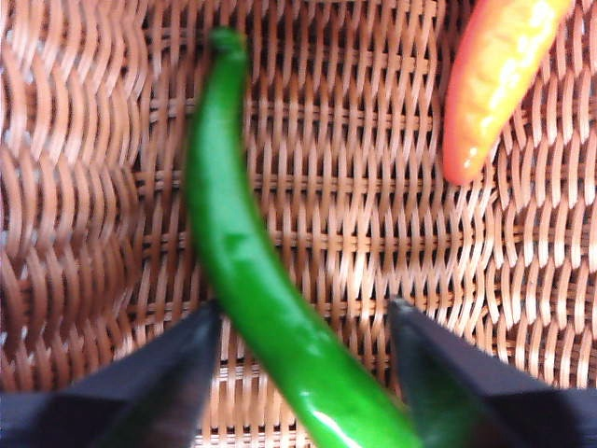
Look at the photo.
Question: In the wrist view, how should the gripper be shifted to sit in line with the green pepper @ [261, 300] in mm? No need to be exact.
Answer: Shift 12 millimeters to the left and 10 millimeters up.

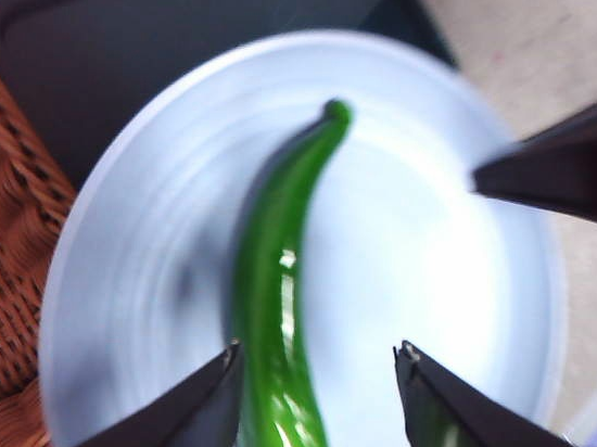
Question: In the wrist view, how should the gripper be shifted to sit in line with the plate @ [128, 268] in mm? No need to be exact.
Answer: Shift 71 millimeters to the left and 4 millimeters up.

